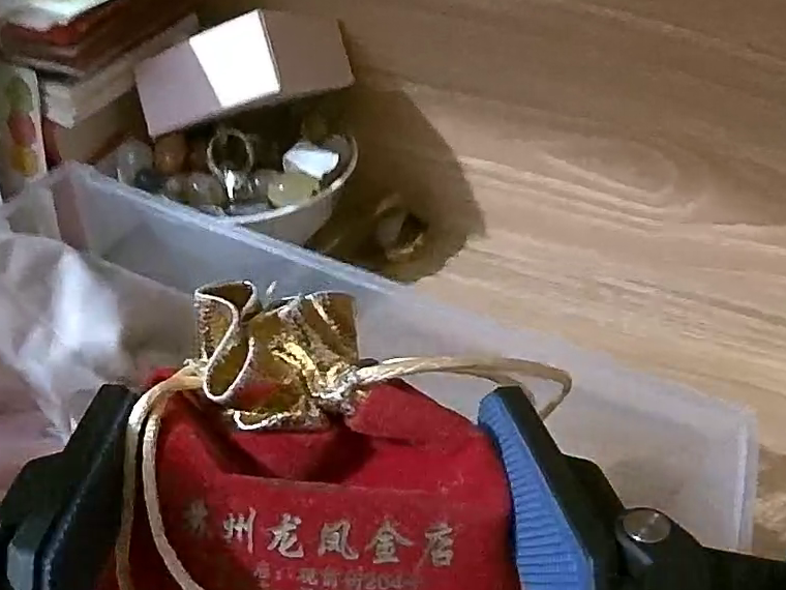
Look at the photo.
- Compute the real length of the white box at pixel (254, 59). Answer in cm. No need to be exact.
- 10 cm
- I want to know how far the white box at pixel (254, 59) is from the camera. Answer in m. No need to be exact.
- 0.24 m
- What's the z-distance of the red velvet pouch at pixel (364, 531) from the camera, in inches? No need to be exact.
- 3 in
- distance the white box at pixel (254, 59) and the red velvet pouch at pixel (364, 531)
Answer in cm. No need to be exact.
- 19 cm
